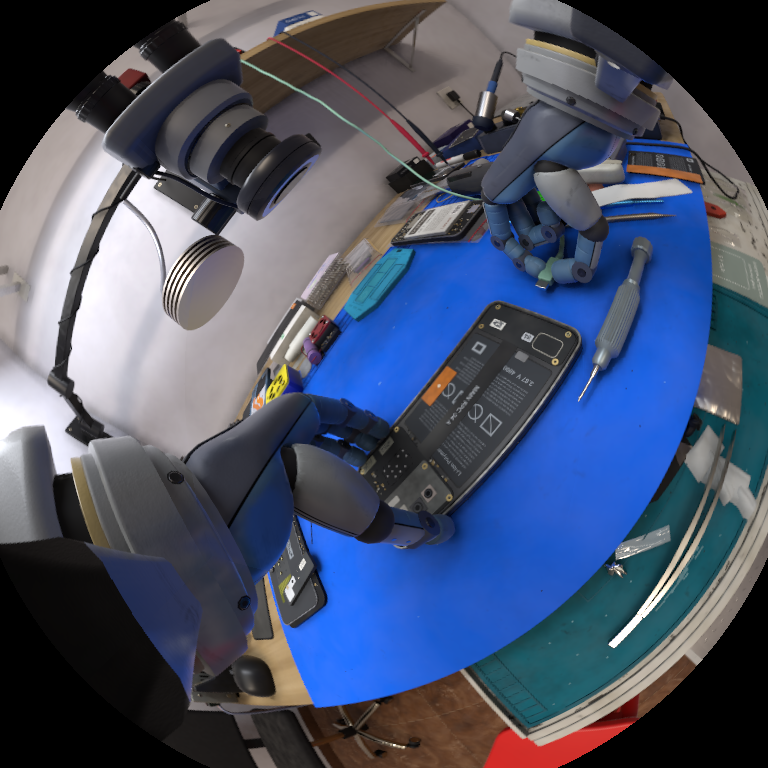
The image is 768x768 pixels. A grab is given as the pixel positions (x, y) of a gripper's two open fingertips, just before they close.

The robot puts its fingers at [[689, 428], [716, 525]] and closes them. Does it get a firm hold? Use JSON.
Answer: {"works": false, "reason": "blocked"}

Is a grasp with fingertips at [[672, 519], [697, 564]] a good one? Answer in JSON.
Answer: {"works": true}

